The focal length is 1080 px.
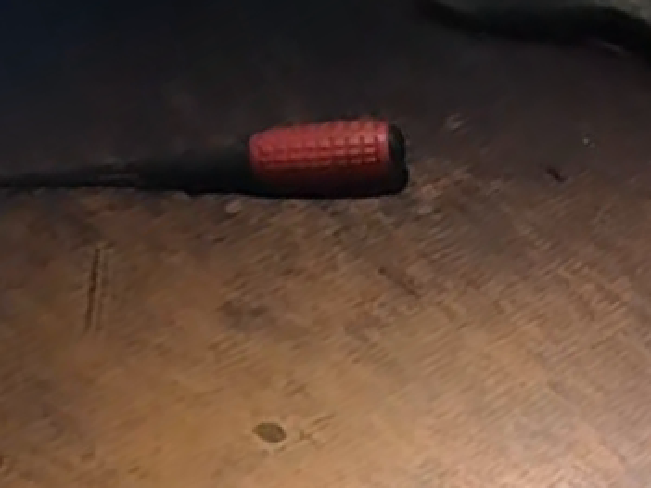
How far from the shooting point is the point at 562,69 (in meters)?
0.456

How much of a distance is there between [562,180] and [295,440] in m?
0.150

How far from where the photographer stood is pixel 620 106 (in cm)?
43.9

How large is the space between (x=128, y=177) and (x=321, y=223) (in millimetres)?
83

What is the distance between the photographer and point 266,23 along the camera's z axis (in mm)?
518

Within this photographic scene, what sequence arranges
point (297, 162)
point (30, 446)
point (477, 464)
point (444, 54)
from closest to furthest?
point (477, 464) → point (30, 446) → point (297, 162) → point (444, 54)

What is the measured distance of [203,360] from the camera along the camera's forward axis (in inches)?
14.79

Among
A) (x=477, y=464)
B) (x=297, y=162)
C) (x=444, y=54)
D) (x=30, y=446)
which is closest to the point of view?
(x=477, y=464)

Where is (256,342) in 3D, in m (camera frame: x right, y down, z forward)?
(-0.023, 0.034, 0.378)

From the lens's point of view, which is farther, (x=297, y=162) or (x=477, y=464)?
(x=297, y=162)

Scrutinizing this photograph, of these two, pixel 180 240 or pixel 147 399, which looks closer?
pixel 147 399

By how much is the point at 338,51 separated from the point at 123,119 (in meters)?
0.097

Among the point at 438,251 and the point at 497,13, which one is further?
the point at 497,13

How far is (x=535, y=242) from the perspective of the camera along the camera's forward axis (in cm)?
39.3

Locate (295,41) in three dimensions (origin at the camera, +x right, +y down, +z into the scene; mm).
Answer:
(-13, -92, 501)

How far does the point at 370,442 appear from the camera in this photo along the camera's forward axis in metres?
0.342

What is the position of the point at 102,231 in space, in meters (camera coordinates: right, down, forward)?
(-0.083, -0.005, 0.429)

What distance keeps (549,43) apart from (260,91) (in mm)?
128

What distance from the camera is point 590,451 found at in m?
0.326

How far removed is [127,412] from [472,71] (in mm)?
207

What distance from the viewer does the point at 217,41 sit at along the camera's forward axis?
51.1 cm

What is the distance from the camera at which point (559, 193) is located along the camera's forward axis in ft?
1.338

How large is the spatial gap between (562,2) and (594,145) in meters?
0.078
